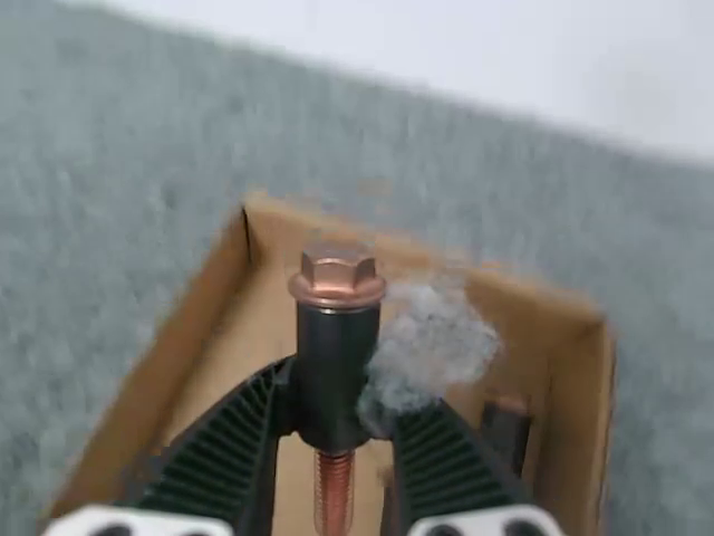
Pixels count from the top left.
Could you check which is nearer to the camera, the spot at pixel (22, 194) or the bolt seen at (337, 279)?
That would be the bolt seen at (337, 279).
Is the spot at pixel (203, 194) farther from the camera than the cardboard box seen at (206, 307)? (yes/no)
yes
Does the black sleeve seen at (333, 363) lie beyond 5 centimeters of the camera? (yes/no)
yes
